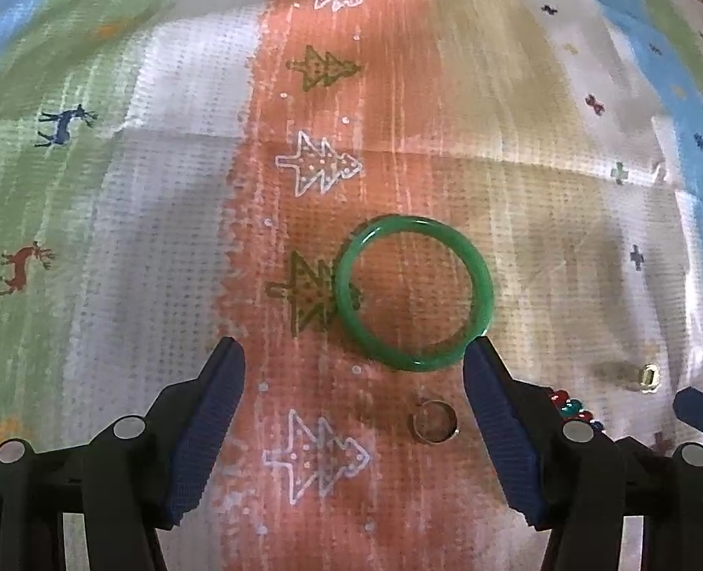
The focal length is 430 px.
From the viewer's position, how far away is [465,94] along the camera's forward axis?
0.769ft

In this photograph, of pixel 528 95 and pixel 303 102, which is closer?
pixel 303 102

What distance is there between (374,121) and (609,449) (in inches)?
7.66

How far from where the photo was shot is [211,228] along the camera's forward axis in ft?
0.605

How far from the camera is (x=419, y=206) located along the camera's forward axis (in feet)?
0.681

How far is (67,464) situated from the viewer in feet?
0.228

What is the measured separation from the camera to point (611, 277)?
0.214 meters

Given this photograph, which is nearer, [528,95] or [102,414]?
[102,414]

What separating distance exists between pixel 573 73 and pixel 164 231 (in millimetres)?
292

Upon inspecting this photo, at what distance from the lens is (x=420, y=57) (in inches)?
9.41

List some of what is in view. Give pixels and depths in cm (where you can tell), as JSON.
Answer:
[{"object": "striped cloth", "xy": [79, 197], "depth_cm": 17.5}, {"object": "green bangle", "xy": [414, 294]}, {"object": "small metal ring", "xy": [432, 419]}]

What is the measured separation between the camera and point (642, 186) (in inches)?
9.33

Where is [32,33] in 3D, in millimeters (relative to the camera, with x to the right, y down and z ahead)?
(-221, -164, 196)

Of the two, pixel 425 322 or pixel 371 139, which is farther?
pixel 371 139

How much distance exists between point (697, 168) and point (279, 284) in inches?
13.19

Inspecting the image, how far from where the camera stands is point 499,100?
23.7 centimetres

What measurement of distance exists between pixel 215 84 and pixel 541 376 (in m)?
0.226

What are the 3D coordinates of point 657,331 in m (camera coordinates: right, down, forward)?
(0.181, 0.032, 0.209)
